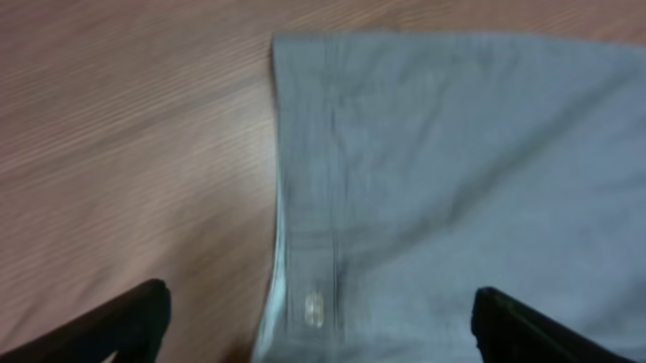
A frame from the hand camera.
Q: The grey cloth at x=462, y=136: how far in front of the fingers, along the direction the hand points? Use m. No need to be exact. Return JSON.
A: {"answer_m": 0.21}
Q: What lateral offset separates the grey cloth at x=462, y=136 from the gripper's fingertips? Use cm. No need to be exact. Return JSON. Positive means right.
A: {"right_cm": 12}
